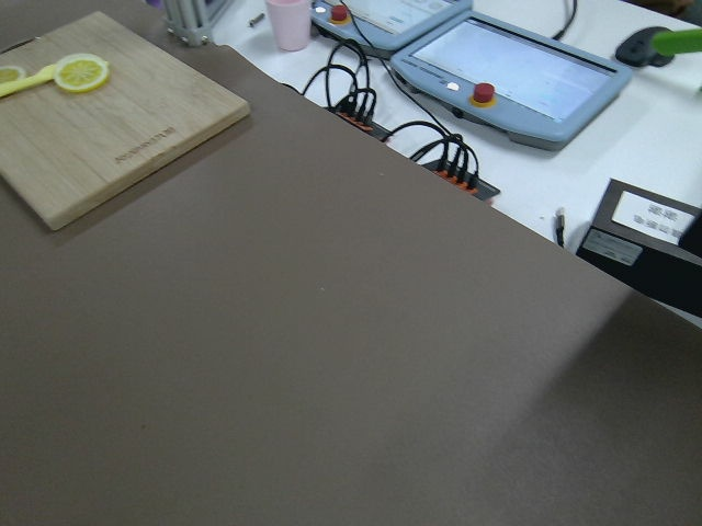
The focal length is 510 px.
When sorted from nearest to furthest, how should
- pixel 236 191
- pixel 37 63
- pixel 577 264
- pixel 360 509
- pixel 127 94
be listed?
1. pixel 360 509
2. pixel 577 264
3. pixel 236 191
4. pixel 127 94
5. pixel 37 63

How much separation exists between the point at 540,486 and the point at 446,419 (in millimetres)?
71

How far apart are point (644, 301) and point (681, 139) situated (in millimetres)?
383

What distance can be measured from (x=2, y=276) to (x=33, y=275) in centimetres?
2.7

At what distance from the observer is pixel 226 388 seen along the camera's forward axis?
0.376 m

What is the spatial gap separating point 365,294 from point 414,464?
0.140 metres

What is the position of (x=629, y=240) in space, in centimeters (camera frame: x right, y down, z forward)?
(26.8, -2.0, 49.2)

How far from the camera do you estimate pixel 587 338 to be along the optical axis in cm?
39.3

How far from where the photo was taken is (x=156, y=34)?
2.229 feet

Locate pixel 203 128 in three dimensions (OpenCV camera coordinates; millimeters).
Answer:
(-157, -140, 537)

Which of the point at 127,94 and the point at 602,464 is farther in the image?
the point at 127,94

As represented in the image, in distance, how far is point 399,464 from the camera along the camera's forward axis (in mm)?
340

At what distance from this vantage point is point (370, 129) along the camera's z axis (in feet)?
2.192

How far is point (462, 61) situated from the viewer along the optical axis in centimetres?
76.3

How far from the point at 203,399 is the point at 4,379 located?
0.156 metres

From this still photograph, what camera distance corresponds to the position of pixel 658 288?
510 millimetres

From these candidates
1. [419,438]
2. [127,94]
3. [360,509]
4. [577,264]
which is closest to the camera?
[360,509]

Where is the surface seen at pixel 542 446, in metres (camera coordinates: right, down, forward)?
(0.129, 0.126, 0.344)

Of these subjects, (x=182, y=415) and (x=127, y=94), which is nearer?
(x=182, y=415)

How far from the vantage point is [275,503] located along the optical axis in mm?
327

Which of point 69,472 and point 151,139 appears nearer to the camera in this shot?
point 69,472

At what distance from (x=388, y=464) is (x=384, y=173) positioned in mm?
283

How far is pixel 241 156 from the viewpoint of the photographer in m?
0.533
